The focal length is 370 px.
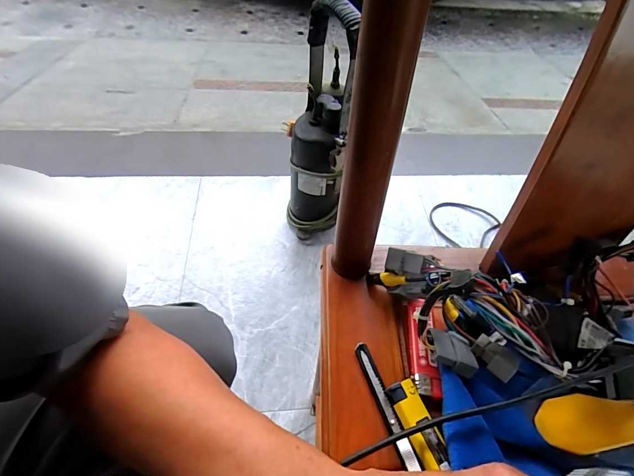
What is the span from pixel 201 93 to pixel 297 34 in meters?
0.822

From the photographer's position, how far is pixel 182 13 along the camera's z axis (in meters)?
1.838

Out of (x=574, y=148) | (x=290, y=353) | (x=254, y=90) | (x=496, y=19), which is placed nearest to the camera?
(x=574, y=148)

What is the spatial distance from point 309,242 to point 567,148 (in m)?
0.647

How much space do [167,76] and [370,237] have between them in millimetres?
1454

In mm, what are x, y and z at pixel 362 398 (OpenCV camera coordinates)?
(34, 118, 275)

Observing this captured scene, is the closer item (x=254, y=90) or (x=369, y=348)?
(x=369, y=348)

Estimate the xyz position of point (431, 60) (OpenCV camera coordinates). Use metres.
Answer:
(0.563, -0.870, 1.767)

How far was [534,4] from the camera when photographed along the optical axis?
2.057 m

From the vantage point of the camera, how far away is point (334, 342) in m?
0.303

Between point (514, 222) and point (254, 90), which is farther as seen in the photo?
point (254, 90)

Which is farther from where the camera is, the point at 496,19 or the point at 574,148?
the point at 496,19

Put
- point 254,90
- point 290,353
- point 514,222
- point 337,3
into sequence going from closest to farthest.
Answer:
1. point 514,222
2. point 337,3
3. point 290,353
4. point 254,90

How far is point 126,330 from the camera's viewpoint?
30.4cm

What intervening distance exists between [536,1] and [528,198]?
2470 mm

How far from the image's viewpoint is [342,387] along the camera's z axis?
0.276 meters

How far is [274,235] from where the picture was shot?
0.877 m

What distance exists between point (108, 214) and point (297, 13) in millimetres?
1613

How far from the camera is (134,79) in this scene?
1.451m

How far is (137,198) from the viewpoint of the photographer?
0.921 metres

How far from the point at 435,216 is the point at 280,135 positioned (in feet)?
1.757

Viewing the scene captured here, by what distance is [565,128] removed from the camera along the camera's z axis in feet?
0.816

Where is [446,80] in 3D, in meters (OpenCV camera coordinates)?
(0.573, -0.697, 1.598)
